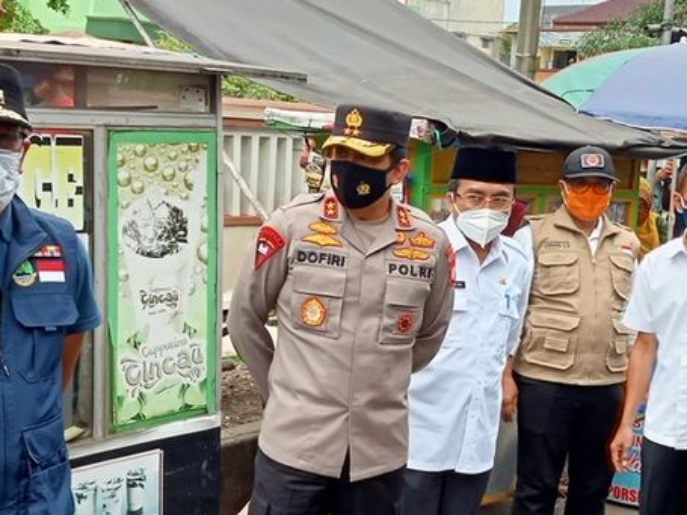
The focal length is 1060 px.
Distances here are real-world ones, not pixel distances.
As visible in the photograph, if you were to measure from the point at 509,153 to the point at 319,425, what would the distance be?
144 centimetres

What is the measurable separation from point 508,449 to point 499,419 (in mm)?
1122

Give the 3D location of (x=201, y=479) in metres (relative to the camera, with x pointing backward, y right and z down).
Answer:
(-3.62, -0.49, 0.76)

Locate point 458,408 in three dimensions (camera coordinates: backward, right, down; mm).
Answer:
(-3752, 408, 537)

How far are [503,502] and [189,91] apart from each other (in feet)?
10.5

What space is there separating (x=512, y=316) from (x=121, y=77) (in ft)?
5.60

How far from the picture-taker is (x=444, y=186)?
533 centimetres

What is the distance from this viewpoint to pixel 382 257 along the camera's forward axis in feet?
10.1

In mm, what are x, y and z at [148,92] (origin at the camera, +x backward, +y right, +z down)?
(-3333, -605, -511)

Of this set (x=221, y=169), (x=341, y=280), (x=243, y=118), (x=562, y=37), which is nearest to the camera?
(x=341, y=280)

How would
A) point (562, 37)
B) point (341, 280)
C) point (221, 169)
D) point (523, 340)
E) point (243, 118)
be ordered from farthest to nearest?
1. point (562, 37)
2. point (243, 118)
3. point (523, 340)
4. point (221, 169)
5. point (341, 280)

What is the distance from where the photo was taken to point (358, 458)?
2993mm

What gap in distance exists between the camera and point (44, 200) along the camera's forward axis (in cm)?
313

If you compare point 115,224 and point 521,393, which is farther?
point 521,393

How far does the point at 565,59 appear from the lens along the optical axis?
51.1m

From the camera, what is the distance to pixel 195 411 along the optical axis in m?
3.59

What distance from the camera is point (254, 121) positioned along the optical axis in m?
7.43

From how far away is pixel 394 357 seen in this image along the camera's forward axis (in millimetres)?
3083

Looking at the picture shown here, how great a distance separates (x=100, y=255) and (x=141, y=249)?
0.14 metres

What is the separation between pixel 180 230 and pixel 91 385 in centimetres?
57

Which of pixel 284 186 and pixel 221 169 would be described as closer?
pixel 221 169

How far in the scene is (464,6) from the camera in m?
64.5
